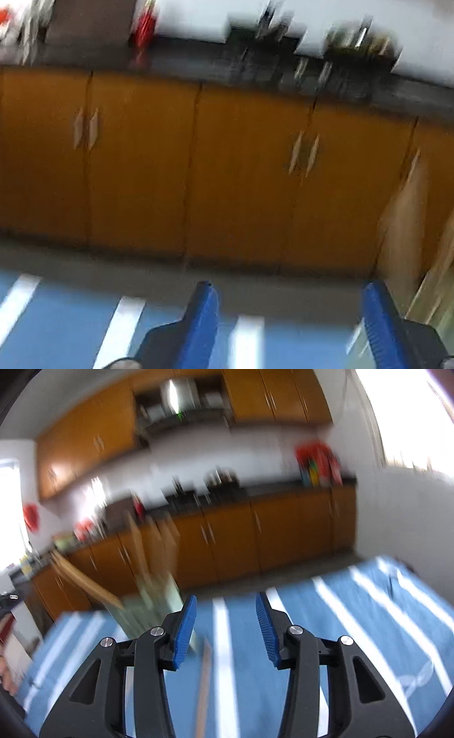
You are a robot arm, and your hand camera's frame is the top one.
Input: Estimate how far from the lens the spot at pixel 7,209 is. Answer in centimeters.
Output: 149 centimetres
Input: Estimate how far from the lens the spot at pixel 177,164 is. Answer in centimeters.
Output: 140 centimetres
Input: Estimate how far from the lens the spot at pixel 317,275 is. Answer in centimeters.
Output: 156 centimetres
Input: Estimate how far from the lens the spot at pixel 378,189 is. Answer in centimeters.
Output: 141 centimetres
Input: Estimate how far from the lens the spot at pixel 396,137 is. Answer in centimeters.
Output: 133 centimetres
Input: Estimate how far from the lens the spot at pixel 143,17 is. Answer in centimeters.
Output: 167 centimetres
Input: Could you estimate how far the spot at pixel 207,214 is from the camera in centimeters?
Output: 147 centimetres
